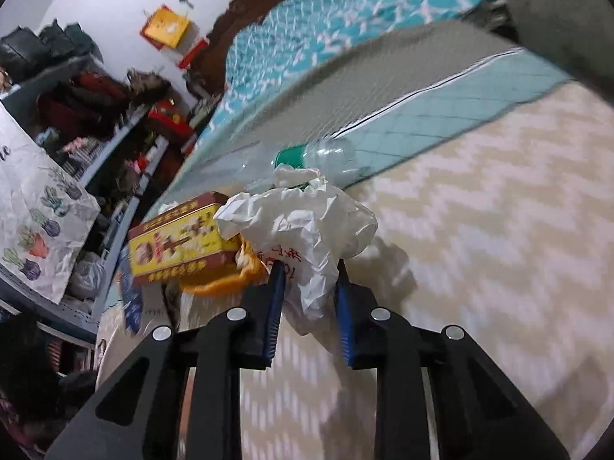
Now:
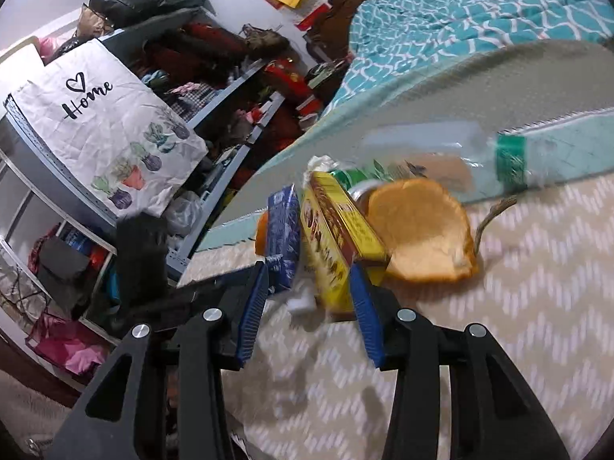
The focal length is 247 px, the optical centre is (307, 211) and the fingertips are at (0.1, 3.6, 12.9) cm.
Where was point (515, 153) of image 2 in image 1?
[295, 162]
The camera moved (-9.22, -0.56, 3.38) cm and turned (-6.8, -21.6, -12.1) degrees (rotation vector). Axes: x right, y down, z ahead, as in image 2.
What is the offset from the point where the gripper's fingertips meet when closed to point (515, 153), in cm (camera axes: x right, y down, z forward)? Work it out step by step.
In image 1: (295, 162)
Lens distortion: too large to triangulate
Estimated depth ≈ 12.7 cm
Right of the camera ≈ 15.1 cm
Down from the camera ≈ -4.2 cm
Offset = (right, down, depth) − fingertips = (15.1, -4.2, 12.7) − (0.1, 3.6, 12.9) = (15.0, -7.8, -0.2) cm
Is that point where the fingertips would close? no
